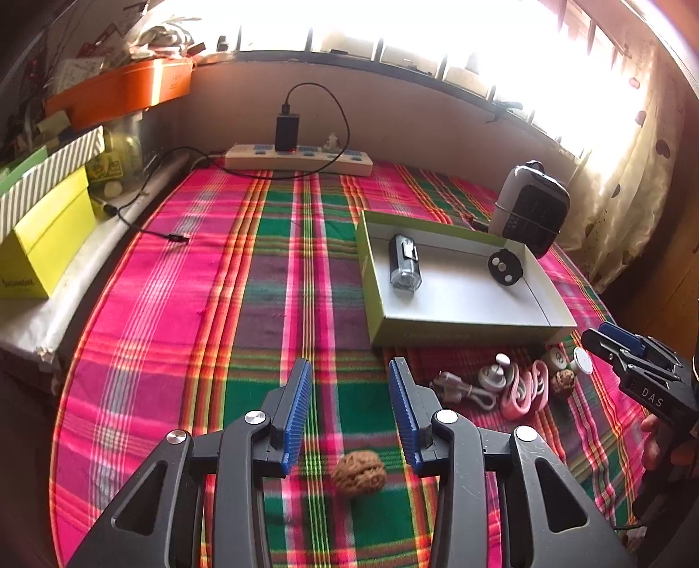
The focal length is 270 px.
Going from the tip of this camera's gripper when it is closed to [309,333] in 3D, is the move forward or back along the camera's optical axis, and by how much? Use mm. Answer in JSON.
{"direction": "forward", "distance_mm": 69}

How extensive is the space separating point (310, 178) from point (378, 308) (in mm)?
296

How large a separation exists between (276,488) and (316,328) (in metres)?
0.120

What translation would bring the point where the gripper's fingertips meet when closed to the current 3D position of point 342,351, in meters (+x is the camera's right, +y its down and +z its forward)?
(-0.005, 0.005, 0.064)

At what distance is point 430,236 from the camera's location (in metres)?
0.301

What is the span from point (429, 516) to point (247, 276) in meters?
0.235

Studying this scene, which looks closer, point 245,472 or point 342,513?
point 245,472

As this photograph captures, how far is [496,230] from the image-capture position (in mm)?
345

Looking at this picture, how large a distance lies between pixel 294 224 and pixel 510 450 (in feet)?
0.940

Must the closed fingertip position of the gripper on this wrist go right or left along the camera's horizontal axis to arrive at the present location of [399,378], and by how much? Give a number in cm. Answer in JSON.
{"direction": "right", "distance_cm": 2.0}

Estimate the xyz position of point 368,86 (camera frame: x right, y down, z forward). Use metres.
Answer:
(0.036, -0.410, 0.405)

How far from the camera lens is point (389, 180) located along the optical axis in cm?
44.9

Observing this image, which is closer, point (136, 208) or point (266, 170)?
point (136, 208)

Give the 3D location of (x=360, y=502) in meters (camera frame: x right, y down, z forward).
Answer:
(0.007, 0.120, 0.124)

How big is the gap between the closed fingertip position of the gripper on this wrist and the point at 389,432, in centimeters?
6.5

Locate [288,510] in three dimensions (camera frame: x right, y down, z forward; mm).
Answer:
(-34, 120, 113)

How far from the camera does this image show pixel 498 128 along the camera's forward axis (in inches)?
18.59

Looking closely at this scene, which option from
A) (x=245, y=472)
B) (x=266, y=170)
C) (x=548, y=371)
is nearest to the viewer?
(x=245, y=472)

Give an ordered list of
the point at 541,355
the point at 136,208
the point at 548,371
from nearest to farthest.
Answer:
the point at 548,371 < the point at 541,355 < the point at 136,208

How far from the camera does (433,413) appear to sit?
0.257ft

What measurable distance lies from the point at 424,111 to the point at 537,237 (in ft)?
1.135

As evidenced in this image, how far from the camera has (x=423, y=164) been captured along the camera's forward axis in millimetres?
545

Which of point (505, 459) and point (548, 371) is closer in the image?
point (505, 459)

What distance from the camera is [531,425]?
17.1 cm

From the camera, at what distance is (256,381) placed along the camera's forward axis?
16.6 cm

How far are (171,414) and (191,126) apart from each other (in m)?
0.524

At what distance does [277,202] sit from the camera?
32.3 cm
